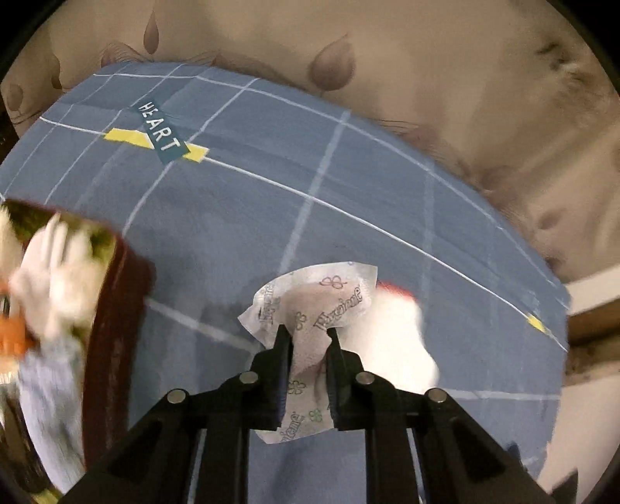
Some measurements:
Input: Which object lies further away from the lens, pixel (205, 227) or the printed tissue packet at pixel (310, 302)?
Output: Pixel (205, 227)
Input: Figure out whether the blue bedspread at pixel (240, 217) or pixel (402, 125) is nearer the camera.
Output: The blue bedspread at pixel (240, 217)
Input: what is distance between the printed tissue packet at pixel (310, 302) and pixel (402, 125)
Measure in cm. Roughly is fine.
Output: 29 centimeters
